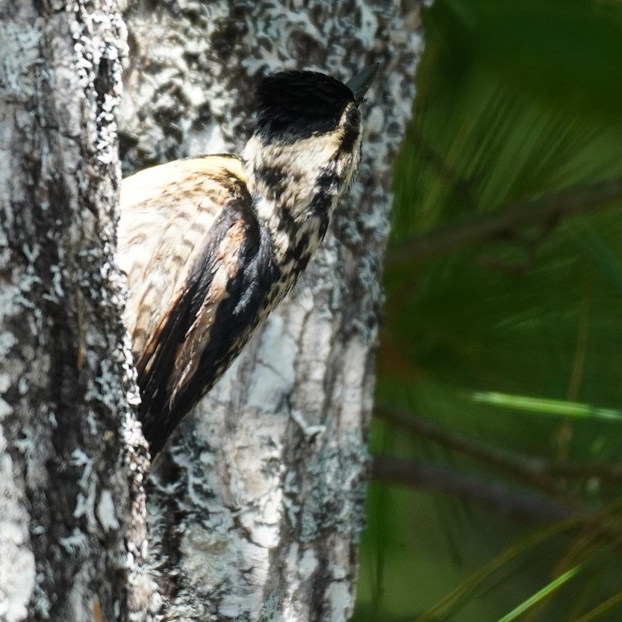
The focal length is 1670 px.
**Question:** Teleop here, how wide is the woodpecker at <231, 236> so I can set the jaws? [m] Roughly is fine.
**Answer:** 0.05 metres

